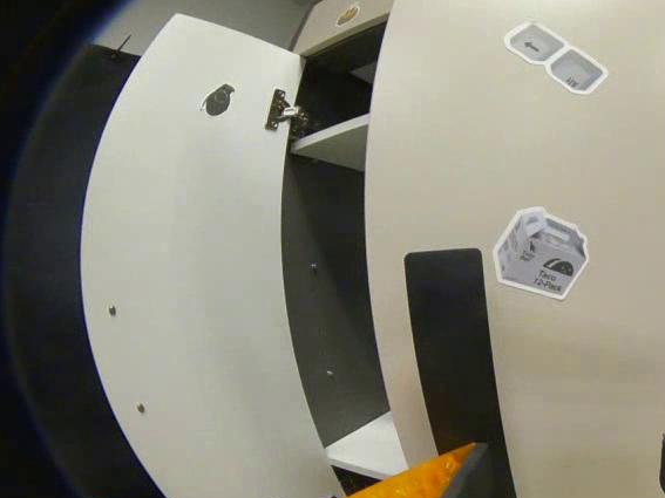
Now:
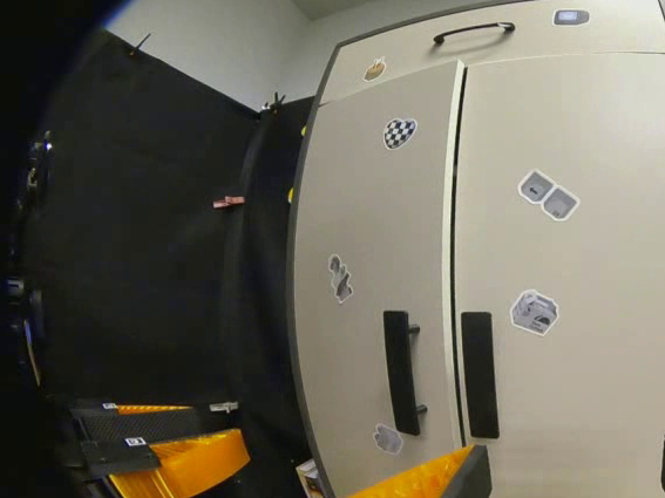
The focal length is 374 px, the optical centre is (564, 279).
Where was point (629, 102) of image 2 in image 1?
[644, 4]
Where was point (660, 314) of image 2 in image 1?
out of view
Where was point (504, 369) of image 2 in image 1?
[508, 338]
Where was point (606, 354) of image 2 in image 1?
[647, 311]
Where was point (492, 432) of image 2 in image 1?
[496, 424]
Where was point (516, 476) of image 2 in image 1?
[533, 477]
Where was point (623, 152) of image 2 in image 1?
[645, 54]
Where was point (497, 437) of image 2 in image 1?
[505, 429]
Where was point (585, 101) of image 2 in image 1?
[591, 4]
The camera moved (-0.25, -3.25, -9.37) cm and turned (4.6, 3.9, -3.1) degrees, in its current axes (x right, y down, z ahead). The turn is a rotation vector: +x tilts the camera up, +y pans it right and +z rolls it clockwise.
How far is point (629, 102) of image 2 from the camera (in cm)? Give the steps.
Same point in image 1: (644, 4)
Lens distortion: too large to triangulate
Depth ≈ 35.3 cm
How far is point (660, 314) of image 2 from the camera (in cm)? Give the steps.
Same point in image 1: out of view, so can't triangulate
Depth ≈ 34.3 cm
